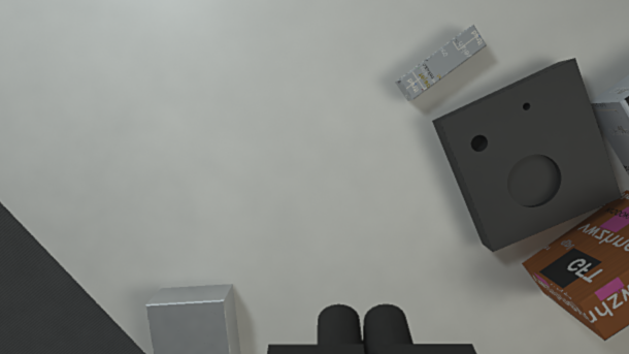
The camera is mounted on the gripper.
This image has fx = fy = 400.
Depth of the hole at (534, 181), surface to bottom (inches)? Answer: 0.2
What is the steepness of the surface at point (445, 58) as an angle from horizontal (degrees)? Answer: 0
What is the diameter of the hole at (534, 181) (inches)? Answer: 1.5
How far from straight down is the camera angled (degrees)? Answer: 8
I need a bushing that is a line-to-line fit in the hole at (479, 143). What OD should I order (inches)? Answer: 0.5
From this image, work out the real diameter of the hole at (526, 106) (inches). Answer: 0.2
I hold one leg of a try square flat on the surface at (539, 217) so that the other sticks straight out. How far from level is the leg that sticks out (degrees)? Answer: 90
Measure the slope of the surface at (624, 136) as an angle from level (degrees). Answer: 90
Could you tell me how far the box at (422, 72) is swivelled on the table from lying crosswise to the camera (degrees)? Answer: 37
